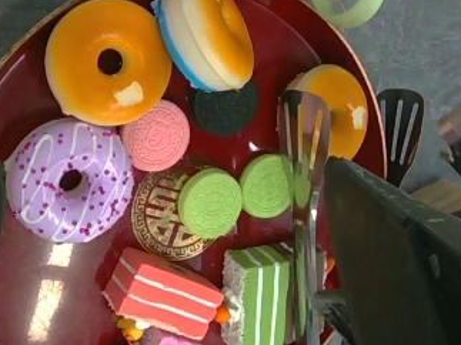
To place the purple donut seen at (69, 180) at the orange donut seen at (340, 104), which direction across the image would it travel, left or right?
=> right
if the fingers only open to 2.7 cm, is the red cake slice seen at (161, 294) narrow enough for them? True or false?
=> False
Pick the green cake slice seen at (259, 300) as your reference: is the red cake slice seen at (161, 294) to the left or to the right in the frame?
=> left
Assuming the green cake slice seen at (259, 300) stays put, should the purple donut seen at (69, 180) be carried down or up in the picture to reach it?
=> down
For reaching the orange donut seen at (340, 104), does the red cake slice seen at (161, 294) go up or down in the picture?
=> up
